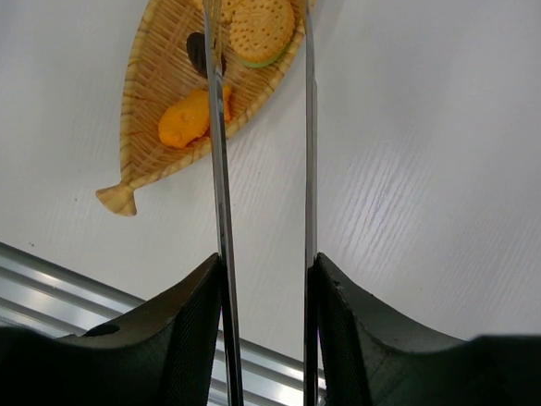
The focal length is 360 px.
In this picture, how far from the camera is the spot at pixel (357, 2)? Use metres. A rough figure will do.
About 0.27 m from the camera.

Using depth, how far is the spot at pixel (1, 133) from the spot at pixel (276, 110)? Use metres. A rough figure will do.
Close to 0.23 m.

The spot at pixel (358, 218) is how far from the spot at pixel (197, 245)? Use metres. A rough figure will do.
Best guess: 0.14 m.

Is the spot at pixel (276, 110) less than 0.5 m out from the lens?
yes

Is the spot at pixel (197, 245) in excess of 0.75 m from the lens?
no

